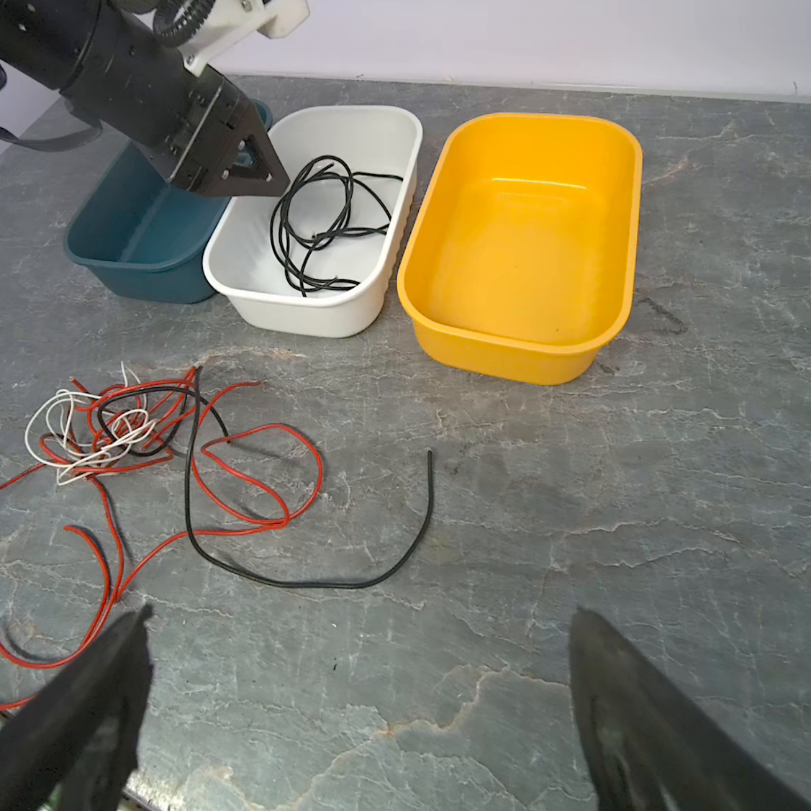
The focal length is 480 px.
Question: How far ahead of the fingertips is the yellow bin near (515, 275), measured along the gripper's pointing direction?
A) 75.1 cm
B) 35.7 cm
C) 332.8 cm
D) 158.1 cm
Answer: B

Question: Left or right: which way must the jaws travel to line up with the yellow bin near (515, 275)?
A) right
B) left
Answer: A

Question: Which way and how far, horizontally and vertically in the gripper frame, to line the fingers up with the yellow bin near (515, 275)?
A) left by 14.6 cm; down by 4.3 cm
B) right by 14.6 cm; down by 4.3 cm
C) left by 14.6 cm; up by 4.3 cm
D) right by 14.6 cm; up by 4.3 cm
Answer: B

